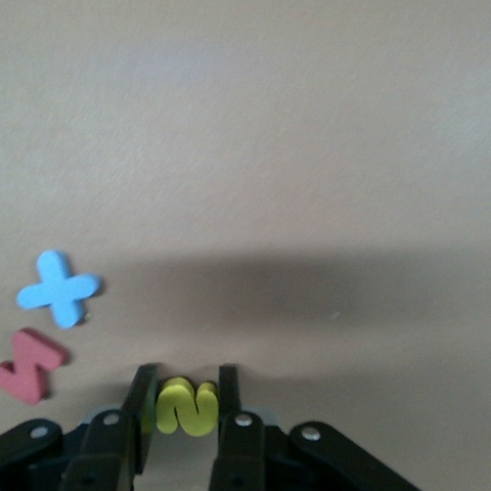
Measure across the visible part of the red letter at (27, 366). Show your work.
Actual span ≈ 2.6 cm
Edge pixels: (11, 394), (46, 336)
Span in the image = √((46 - 11)² + (394 - 336)²) = 68 px
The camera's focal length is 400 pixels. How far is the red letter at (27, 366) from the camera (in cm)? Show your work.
Depth = focal length × actual span / span in the image = 400 × 2.6 / 68 = 15.3 cm
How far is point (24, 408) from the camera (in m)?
0.162
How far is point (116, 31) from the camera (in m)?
0.153
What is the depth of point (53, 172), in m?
0.156
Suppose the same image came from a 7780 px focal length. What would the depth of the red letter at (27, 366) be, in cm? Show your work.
Depth = focal length × actual span / span in the image = 7780 × 2.6 / 68 = 297.5 cm
